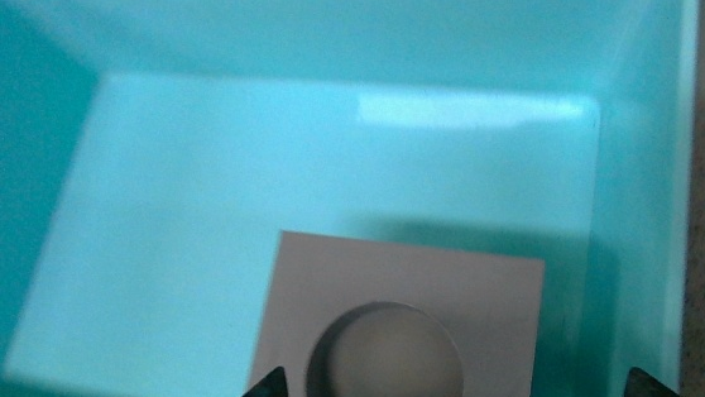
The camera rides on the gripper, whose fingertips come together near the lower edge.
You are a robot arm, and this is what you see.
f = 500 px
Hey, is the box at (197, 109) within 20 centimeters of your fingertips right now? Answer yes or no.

No.

